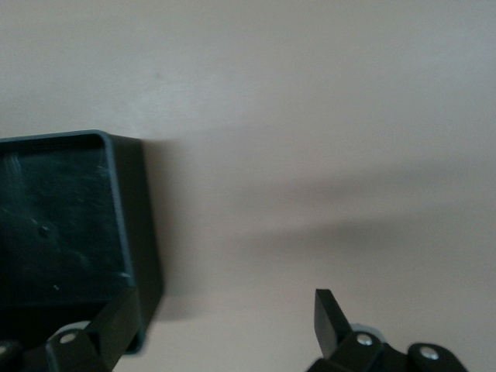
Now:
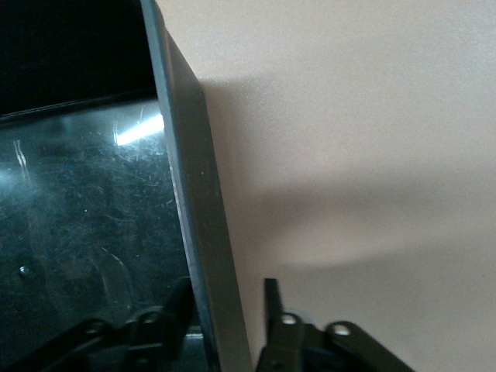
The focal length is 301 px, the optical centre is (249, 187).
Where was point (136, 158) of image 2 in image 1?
[106, 178]
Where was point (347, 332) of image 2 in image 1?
on the gripper
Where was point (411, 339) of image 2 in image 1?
[237, 275]
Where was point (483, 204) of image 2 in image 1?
[271, 214]
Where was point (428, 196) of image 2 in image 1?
[247, 208]
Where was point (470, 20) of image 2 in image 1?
[267, 128]
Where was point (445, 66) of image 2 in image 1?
[255, 148]
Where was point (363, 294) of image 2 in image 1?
[215, 253]
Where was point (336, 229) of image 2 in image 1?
[203, 221]
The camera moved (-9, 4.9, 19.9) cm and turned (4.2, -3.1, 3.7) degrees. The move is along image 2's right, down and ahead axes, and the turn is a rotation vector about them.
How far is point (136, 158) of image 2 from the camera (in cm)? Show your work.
Same point in image 1: (106, 178)
Lens distortion: small
With the camera's turn undone = (106, 178) rotated by (-4.2, 3.1, -3.7) degrees = (126, 209)
Shift in y = 209 − 158 = 51 px
Pixels from centre = 209 − 187 = 22 px
Depth = (focal length × move down − pixels from centre × move ahead) ÷ shift = (301 × 4.9 − 22 × 19.9) ÷ 51 = (1474.9 − 437.8) ÷ 51 = 1037.1 ÷ 51 = 20.3 cm
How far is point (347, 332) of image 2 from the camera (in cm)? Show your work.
Same point in image 1: it moves with the camera, so can't triangulate
Estimated depth ≈ 10.6 cm
